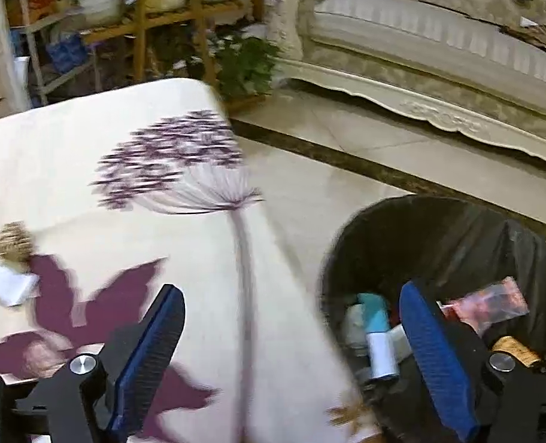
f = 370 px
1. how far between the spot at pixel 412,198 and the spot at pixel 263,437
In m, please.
about 0.285 metres
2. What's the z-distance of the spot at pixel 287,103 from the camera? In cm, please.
about 156.6 centimetres
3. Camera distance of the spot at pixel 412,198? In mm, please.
about 352 millimetres
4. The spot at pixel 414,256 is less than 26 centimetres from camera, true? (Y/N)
N
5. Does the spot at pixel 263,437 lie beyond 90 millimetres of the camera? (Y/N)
Y
